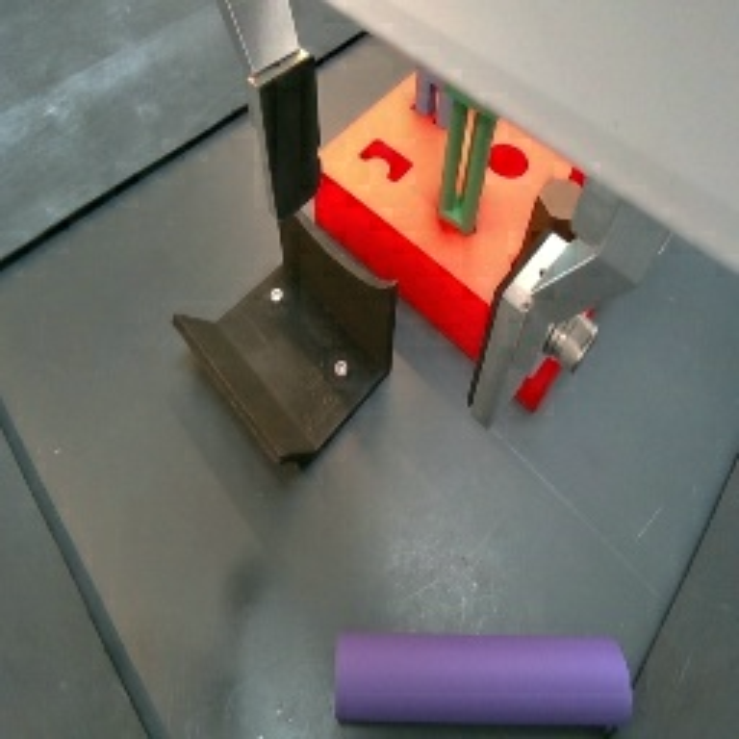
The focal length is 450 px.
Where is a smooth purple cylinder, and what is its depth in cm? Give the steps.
Position in the image: (382, 679)
Edges: (335, 677), (627, 682)
Apparent size = sqrt((627 - 335)^2 + (682 - 677)^2) = 292 px
Actual size: about 14.8 cm
Distance = focal length * actual size / apparent size = 450 * 14.8 / 292 = 22.8 cm
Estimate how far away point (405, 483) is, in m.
0.305
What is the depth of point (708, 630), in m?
0.244
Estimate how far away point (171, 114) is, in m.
0.446
